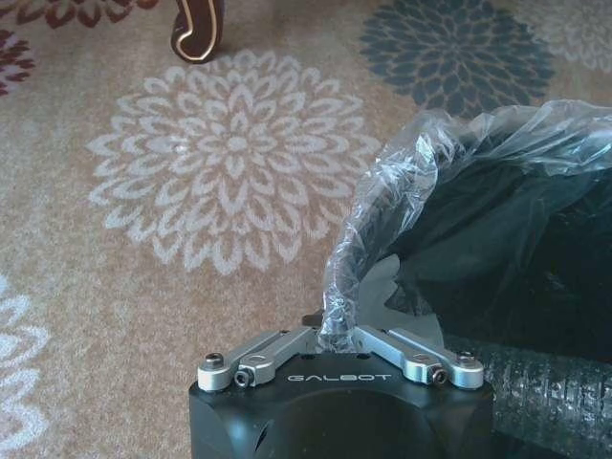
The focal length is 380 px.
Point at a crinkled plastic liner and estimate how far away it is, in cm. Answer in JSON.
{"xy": [561, 138], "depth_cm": 17.4}
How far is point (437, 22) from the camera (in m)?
0.767
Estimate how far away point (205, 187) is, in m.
0.559
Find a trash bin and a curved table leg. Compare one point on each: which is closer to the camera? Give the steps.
Trash bin: at (490, 206), depth ≈ 20.9 cm
Curved table leg: at (198, 24), depth ≈ 61.7 cm
Comparison: 20.9 < 61.7
Answer: trash bin
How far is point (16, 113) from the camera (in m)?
0.606
